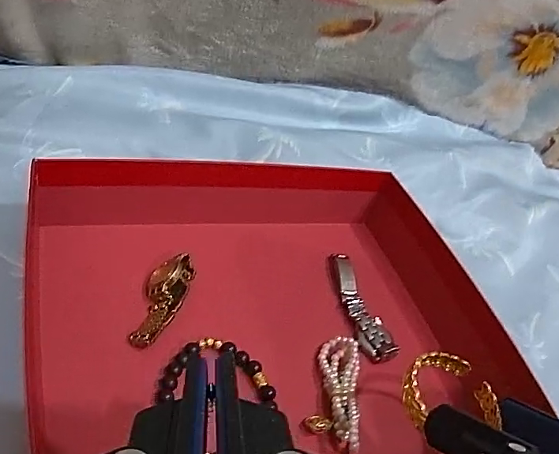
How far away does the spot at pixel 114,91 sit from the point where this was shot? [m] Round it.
0.37 meters.

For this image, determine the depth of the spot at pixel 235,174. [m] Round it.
0.30 meters.

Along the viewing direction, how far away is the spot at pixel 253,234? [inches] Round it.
13 inches.

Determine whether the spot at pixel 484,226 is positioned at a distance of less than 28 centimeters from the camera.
No.

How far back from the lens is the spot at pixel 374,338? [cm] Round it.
27 centimeters.

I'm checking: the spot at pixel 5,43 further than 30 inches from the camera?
No.

